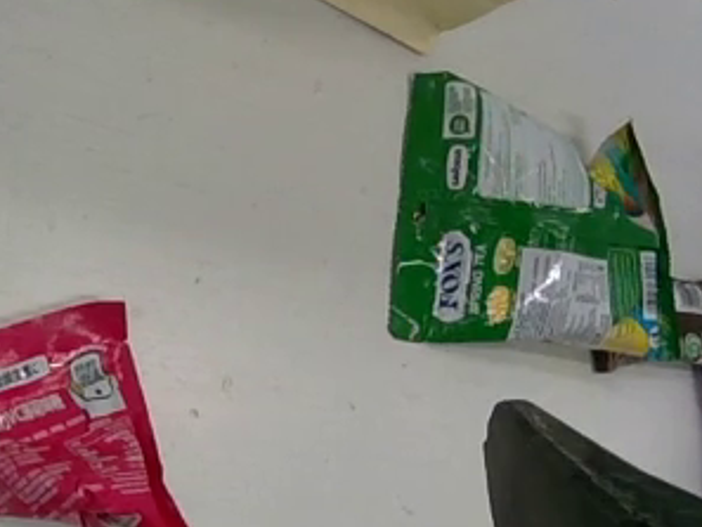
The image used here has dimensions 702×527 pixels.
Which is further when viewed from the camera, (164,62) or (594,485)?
(164,62)

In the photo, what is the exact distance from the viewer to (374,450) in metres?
0.43

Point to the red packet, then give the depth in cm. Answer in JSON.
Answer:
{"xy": [55, 440], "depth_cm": 32.3}

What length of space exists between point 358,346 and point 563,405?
0.14 metres

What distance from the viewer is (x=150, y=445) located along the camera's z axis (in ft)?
1.12

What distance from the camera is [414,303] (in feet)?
1.49

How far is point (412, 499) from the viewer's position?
437 millimetres

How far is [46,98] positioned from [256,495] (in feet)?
0.60

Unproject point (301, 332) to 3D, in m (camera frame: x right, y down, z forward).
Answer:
(-0.023, 0.031, 0.416)

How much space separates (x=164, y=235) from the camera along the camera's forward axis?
38.2 centimetres

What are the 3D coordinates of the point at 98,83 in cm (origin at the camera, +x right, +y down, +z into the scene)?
(-10.4, -7.4, 37.6)

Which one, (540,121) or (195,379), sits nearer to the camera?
(195,379)

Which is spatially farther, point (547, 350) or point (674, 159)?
point (674, 159)

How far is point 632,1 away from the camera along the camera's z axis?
61.9 centimetres

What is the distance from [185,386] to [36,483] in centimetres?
8.6

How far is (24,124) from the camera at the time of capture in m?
0.35

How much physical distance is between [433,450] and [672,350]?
6.26 inches

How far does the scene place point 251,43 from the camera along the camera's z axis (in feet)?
1.40
